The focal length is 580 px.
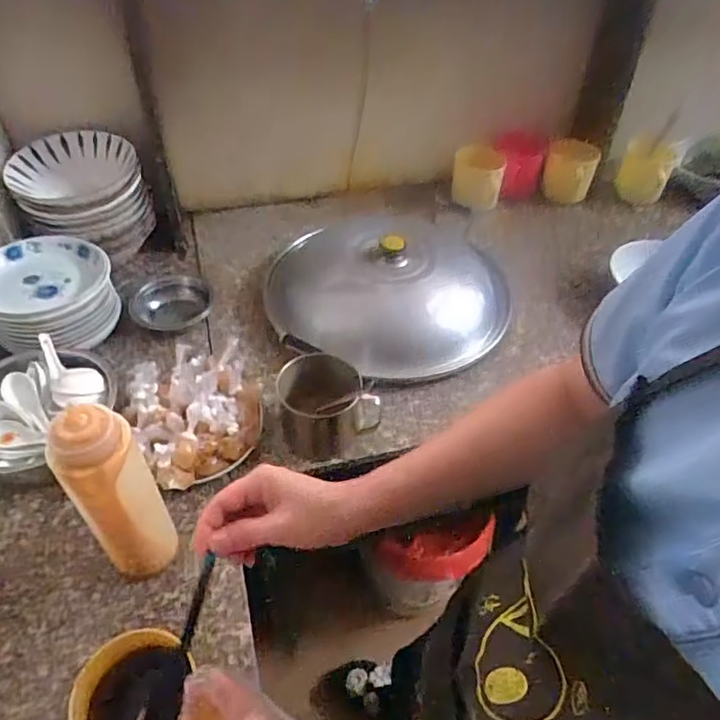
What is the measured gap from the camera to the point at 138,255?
96.9 centimetres

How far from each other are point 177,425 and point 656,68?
1.098 metres

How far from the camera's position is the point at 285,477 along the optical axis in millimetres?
443

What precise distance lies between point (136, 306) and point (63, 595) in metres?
0.438

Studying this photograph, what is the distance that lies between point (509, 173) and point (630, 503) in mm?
964

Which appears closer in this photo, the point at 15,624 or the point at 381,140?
the point at 15,624

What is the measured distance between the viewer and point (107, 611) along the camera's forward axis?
61.0cm

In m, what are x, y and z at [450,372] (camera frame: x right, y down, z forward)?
(0.132, 0.018, 0.841)

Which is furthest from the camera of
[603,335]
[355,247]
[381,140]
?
[381,140]

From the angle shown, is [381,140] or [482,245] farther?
[381,140]

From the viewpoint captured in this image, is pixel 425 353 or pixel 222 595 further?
pixel 425 353

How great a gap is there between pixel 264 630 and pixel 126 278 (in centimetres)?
81.8

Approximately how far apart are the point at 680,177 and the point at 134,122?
110.9 centimetres

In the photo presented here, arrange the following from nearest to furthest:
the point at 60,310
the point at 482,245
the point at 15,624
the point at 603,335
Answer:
the point at 603,335 → the point at 15,624 → the point at 60,310 → the point at 482,245

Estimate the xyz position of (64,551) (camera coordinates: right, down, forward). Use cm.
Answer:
(-33.4, 21.6, 65.4)

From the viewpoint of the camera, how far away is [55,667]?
57.1cm

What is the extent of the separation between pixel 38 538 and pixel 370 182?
1033mm

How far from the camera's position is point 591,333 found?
0.408m

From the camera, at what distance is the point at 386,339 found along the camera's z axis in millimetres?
850

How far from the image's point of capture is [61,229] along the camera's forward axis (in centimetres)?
87.8

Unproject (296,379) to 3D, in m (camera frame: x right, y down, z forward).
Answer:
(-0.081, 0.025, 0.740)

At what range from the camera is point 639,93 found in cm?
113.8

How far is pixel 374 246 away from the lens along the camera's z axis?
0.907m
